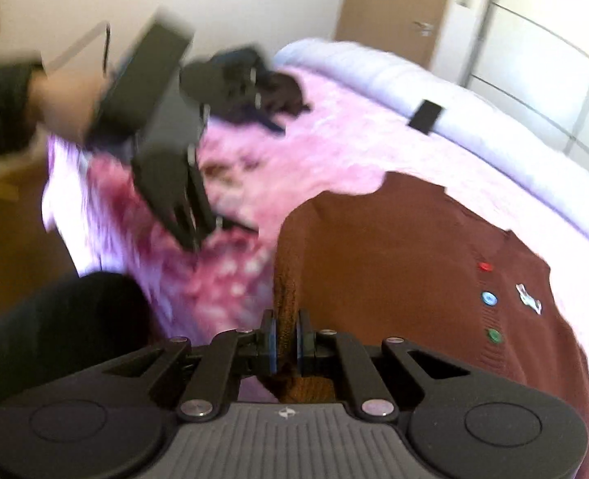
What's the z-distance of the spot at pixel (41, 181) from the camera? 118.8 centimeters
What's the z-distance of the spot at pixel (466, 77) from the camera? 168.1 centimeters
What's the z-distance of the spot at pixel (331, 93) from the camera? 83.1 centimeters
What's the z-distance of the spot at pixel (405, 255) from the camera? 29.9 centimeters
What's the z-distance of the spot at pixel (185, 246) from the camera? 21.9 centimeters
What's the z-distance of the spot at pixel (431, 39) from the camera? 169.6 centimeters
